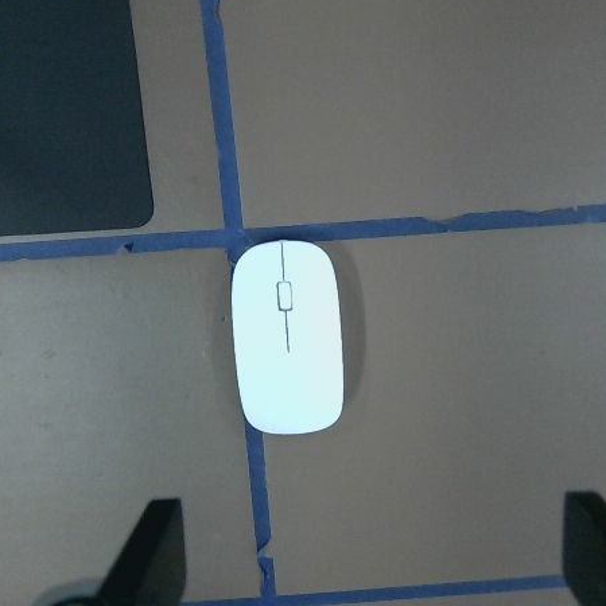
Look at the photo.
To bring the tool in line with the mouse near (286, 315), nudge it left.
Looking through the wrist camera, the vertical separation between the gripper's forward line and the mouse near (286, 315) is 1.9 centimetres up.
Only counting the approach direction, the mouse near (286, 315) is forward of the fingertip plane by 18.7 centimetres.
